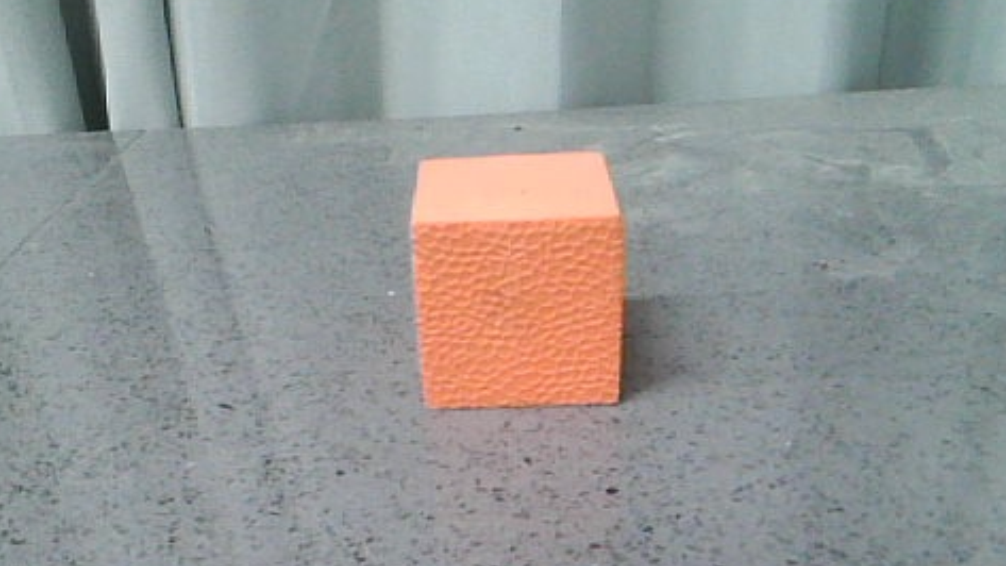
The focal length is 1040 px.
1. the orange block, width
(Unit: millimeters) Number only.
61
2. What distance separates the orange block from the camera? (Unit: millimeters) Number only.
294
